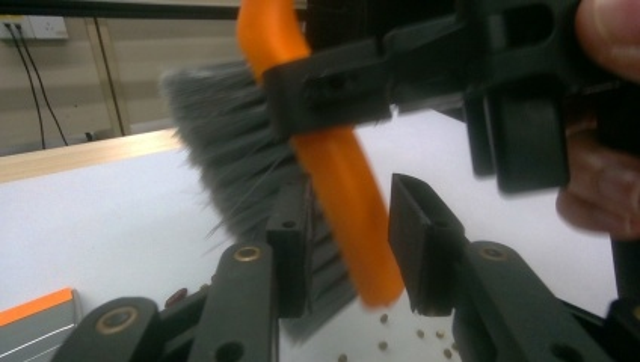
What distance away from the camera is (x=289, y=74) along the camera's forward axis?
0.084 m

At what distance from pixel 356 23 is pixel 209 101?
4.344 feet

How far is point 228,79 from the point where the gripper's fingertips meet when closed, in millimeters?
66

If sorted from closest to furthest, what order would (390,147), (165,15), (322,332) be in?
(322,332) < (390,147) < (165,15)

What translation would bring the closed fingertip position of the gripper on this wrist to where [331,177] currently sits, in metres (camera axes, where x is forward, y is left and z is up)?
(-0.020, 0.006, 0.009)

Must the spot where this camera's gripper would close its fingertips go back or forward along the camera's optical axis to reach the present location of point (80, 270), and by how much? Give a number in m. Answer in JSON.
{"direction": "forward", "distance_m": 0.102}

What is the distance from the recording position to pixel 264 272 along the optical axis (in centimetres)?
7.4

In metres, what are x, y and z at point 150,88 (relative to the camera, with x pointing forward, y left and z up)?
(1.321, 0.690, 0.377)

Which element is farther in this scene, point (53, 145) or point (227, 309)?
point (53, 145)

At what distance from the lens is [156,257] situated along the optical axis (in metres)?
0.232

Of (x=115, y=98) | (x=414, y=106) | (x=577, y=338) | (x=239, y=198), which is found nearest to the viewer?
(x=577, y=338)

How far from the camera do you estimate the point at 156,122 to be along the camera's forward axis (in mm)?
1402

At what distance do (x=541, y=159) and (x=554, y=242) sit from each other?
0.284 metres

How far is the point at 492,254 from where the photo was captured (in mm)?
80

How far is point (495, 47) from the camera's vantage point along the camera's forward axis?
60mm

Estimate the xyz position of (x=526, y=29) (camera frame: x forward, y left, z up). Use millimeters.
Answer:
(60, -38, 28)

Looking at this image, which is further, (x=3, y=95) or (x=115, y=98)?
(x=115, y=98)

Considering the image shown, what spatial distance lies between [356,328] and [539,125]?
0.554 feet

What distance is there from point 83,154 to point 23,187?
0.099 m

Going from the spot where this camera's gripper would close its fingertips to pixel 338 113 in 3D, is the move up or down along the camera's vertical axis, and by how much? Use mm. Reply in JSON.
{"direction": "up", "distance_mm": 25}

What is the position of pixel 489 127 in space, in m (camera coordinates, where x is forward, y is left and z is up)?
(0.072, -0.037, 0.012)

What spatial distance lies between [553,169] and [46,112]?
144.3 cm

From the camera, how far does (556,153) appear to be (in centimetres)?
6.9

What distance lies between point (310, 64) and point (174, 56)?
1.455 meters

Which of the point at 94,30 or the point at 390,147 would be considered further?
the point at 94,30

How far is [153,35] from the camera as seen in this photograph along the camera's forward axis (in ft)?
4.079

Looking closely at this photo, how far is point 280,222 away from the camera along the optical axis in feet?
0.294
